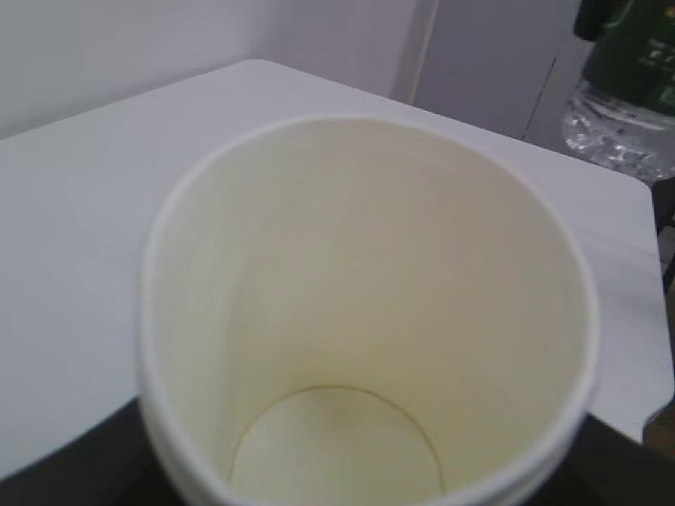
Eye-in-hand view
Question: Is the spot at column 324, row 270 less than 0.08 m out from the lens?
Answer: no

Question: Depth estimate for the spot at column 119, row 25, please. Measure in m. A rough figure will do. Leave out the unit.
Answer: 0.55

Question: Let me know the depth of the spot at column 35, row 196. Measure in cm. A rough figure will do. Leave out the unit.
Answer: 41

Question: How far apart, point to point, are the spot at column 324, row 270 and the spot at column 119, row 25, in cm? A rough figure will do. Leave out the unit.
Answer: 53

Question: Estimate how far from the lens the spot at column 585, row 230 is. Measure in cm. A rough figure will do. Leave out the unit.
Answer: 52

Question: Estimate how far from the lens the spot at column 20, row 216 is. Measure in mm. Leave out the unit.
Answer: 390

